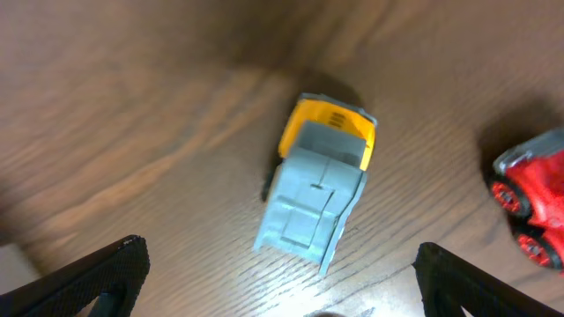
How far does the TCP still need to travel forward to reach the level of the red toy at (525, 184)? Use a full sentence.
The remaining forward travel before the fingers are even with the red toy at (525, 184) is 3.5 in.
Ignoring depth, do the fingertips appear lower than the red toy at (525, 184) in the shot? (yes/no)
Yes.
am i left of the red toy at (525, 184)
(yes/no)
yes
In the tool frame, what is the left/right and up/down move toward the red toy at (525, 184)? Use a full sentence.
To center the red toy at (525, 184) on the tool axis, the gripper moves 6.3 in to the right and 0.8 in down.
